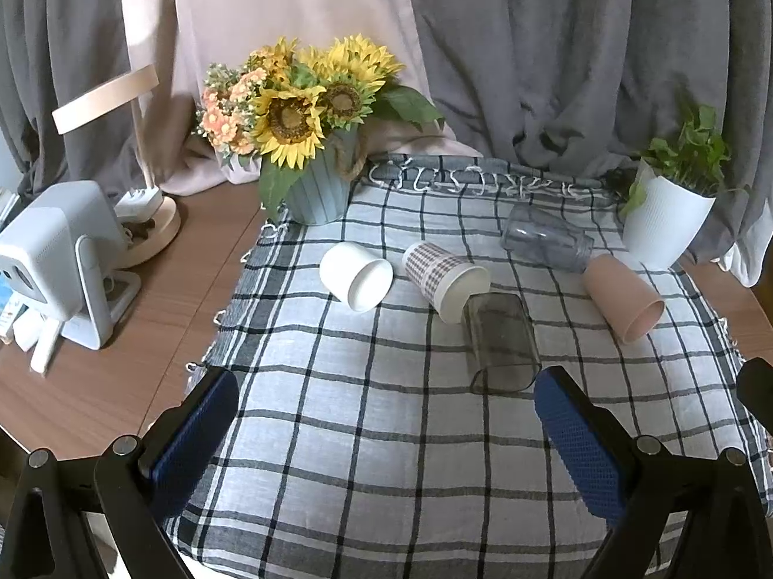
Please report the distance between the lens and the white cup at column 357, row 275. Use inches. about 14.6 in
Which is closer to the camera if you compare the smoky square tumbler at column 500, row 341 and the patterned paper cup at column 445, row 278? the smoky square tumbler
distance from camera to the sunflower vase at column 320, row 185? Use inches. about 18.9 in
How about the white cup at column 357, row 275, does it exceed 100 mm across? no
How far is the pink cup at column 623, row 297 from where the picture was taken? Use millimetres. about 347 mm
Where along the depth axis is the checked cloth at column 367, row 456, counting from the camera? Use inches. about 11.2 in
